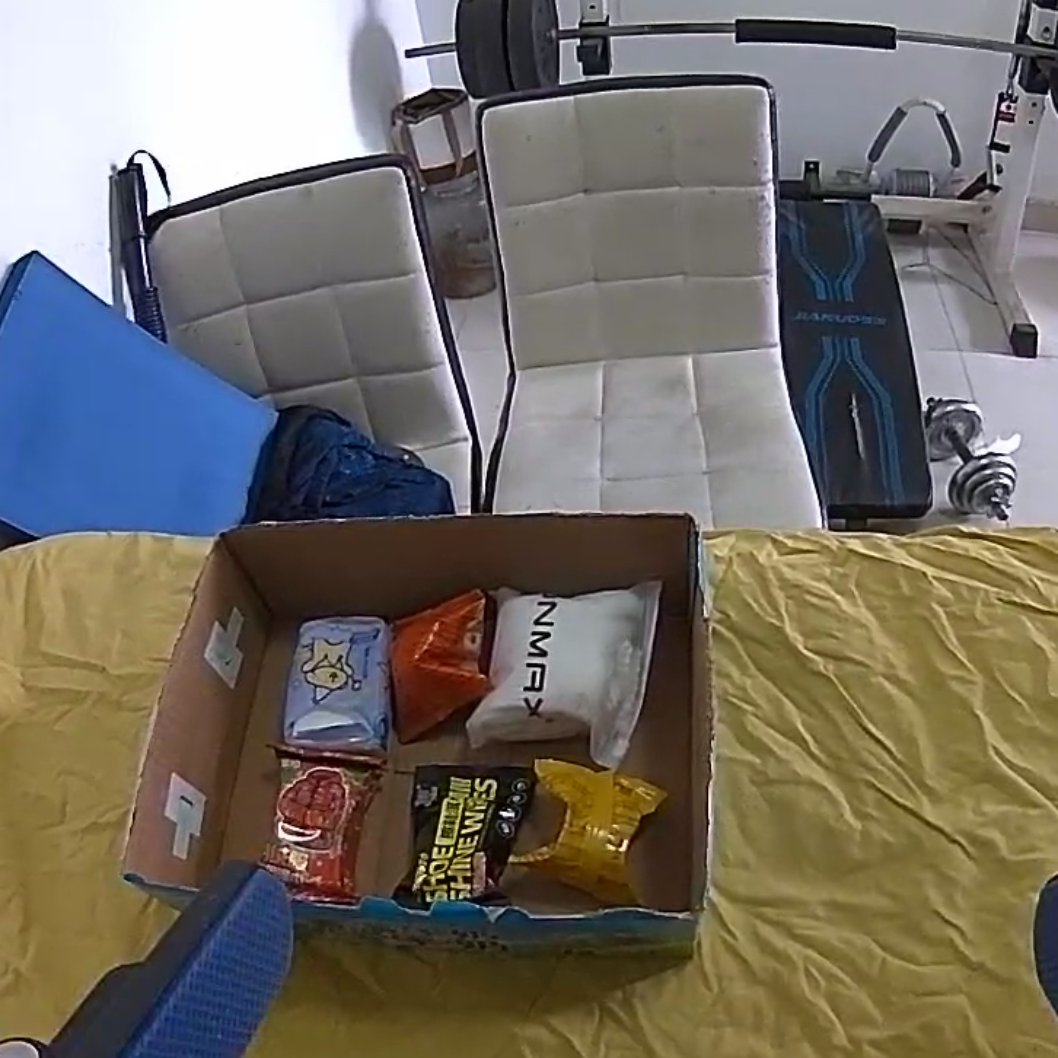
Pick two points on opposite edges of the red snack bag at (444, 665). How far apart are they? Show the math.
True size ≈ 5.8 cm
Endpoints: (392, 667), (482, 664)
Size in the image = √((482 - 392)² + (667 - 664)²) = 90 px
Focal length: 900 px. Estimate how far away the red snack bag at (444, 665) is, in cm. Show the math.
Depth = focal length · true size / size in the image = 900 · 5.8 / 90 = 58.0 cm
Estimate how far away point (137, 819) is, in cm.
43.7
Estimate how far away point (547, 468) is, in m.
1.118
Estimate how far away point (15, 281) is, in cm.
68.3
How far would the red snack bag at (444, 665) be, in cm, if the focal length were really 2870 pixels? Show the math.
Depth = focal length · true size / size in the image = 2870 · 5.8 / 90 = 185.0 cm
